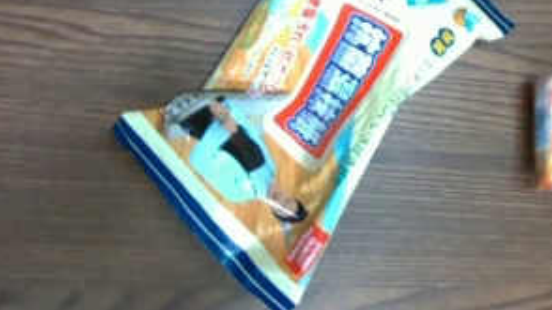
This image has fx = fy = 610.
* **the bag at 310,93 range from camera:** 35 cm.
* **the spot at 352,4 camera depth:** 35 cm.
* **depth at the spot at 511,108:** 39 cm.
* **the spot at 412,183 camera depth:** 39 cm.
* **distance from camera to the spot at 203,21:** 38 cm.
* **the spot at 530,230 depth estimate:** 40 cm.
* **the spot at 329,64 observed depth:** 35 cm.
